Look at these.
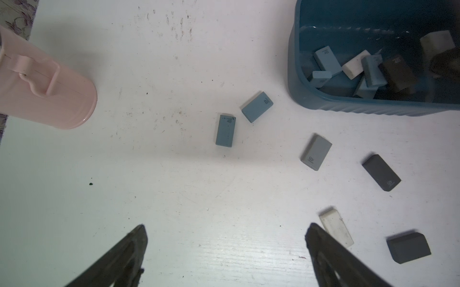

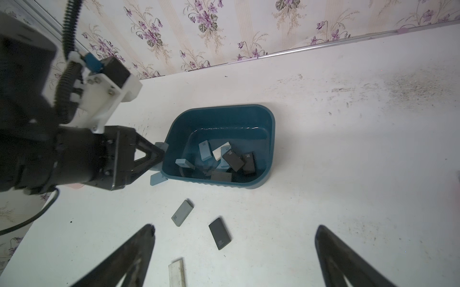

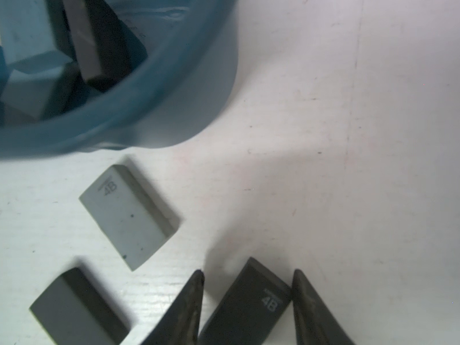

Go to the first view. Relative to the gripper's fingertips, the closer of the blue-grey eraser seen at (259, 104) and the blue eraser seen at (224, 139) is the blue eraser.
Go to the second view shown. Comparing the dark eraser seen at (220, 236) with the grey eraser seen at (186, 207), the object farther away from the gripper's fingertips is the grey eraser.
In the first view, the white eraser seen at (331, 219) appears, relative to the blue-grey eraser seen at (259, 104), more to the right.
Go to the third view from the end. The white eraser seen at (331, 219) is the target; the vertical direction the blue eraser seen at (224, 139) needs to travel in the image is down.
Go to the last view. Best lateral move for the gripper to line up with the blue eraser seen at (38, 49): left.
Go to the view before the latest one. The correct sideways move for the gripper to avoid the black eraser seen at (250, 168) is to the left.
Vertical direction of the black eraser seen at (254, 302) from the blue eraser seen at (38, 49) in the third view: down
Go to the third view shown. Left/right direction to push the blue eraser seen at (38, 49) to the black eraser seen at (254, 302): right.
